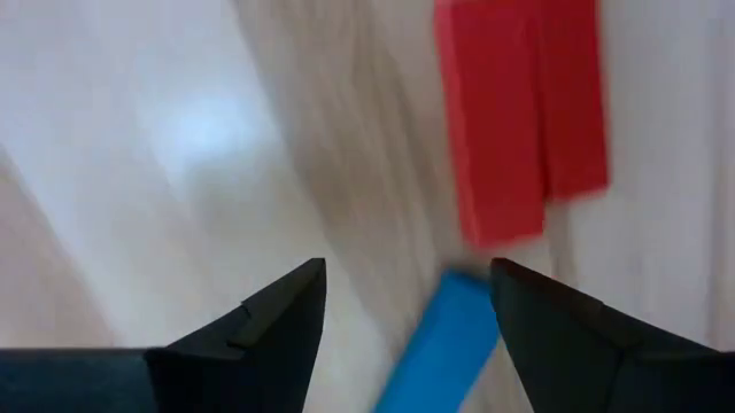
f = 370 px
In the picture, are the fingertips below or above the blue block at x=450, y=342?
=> above
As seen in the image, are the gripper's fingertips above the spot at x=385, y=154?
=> no
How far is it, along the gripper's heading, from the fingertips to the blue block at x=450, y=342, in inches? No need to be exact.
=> 1 inch
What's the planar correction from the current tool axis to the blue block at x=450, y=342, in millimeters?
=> right 23 millimeters, down 49 millimeters
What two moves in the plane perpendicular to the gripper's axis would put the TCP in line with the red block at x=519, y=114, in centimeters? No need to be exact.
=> right 4 centimeters, up 4 centimeters
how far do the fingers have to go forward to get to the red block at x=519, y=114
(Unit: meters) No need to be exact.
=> 0.03 meters
